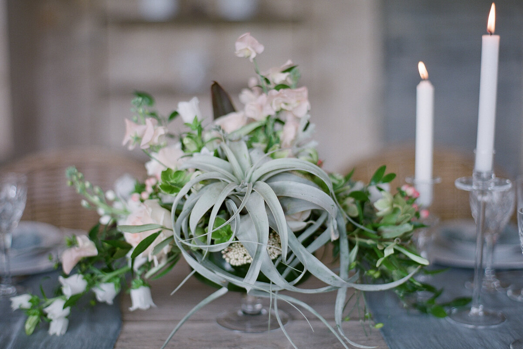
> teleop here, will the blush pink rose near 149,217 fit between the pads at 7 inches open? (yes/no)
Yes
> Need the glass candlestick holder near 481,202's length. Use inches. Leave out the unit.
8.4
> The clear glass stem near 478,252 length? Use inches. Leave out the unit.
6.7
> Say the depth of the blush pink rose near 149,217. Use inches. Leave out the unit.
38.4
